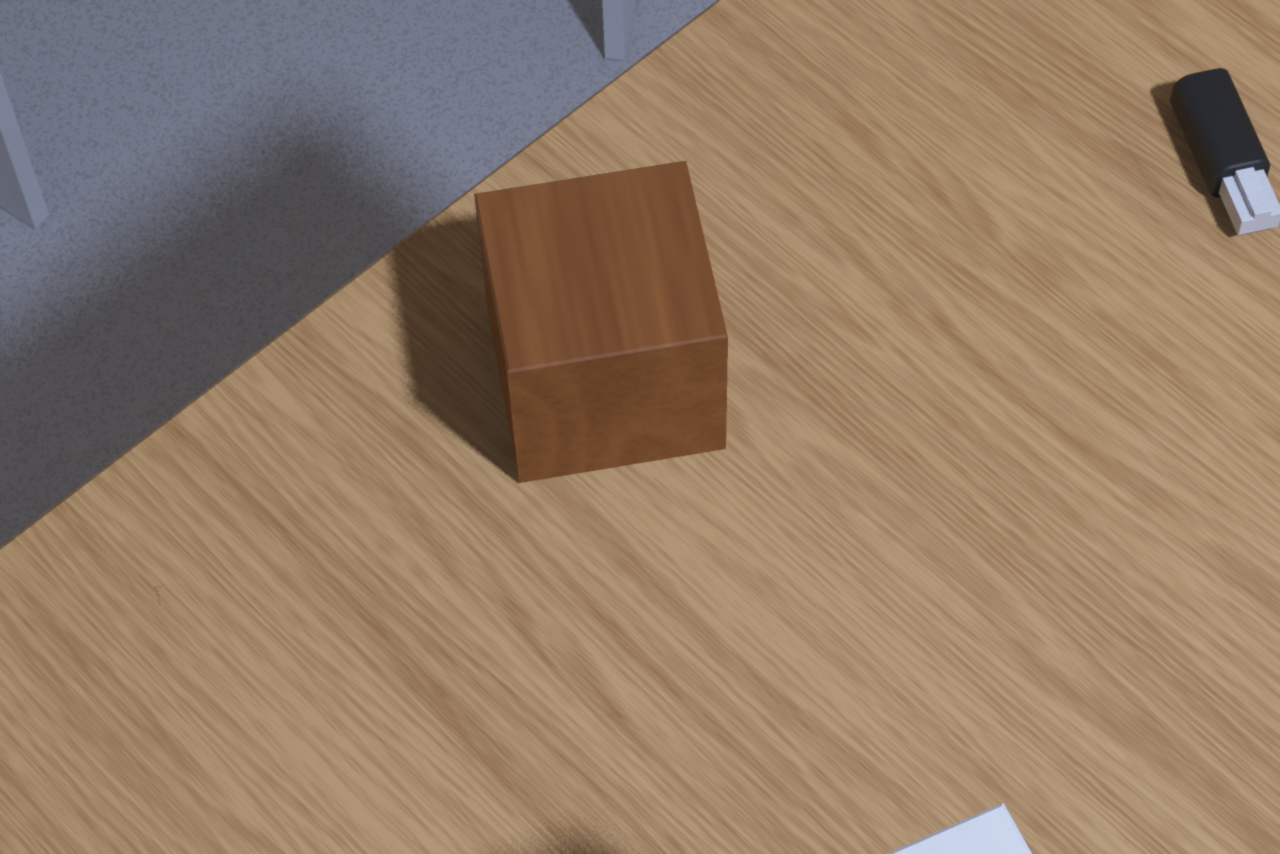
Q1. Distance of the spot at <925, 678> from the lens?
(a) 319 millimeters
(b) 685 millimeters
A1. b

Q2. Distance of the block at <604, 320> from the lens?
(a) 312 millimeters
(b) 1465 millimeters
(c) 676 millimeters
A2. c

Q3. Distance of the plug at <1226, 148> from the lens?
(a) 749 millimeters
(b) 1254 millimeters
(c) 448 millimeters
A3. a

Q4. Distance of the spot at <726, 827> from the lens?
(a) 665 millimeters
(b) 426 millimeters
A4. a

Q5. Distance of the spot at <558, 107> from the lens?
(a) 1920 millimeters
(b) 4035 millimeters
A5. a

